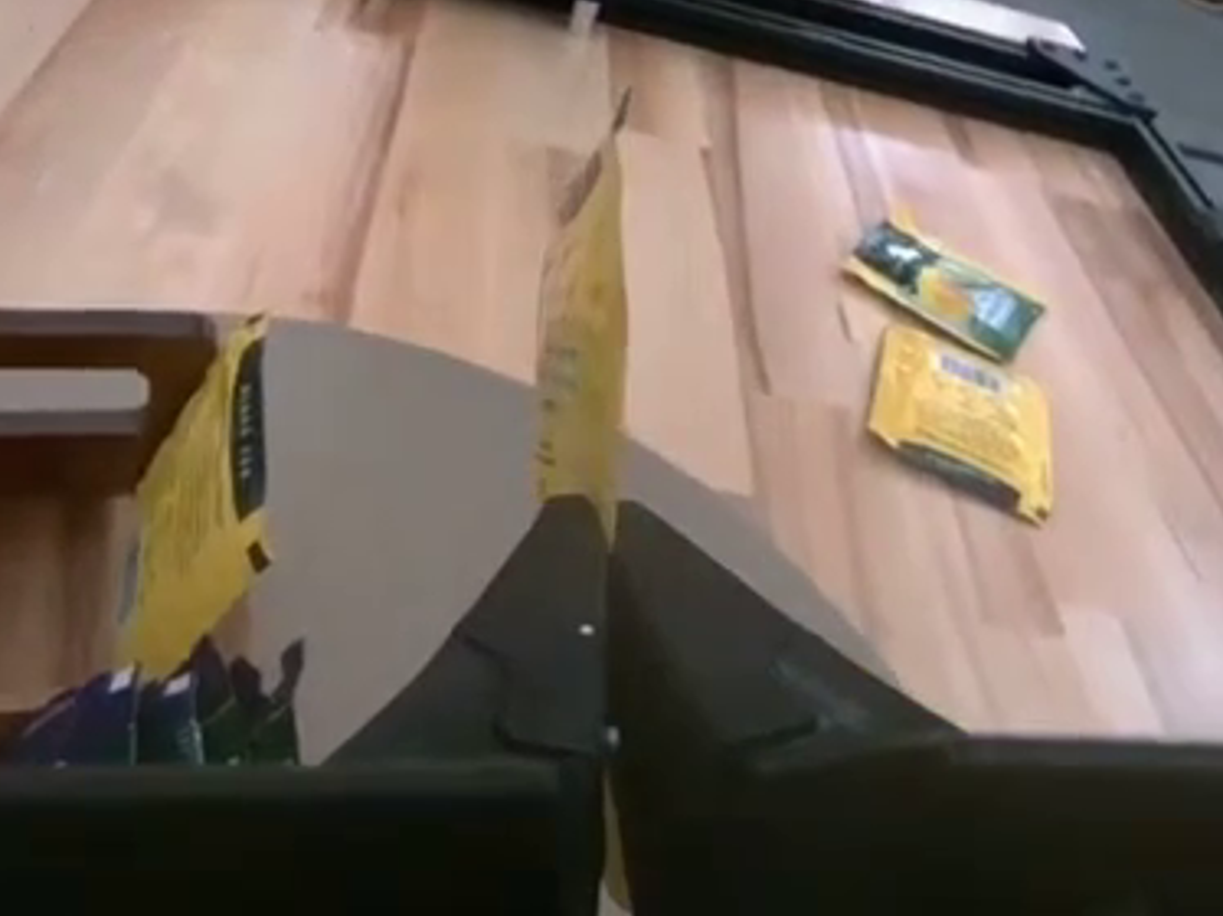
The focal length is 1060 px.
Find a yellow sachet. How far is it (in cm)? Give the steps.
Pixel: (956, 413)
Edge pixels: (878, 378), (1050, 459)
Span in the image = √((1050 - 878)² + (459 - 378)²) = 190 px
Physical span ≈ 6.5 cm
Distance from the camera = focal length × physical span / span in the image = 1060 × 6.5 / 190 = 36.3 cm
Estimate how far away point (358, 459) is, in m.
0.300
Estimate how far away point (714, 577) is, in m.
0.086
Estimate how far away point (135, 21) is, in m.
0.443
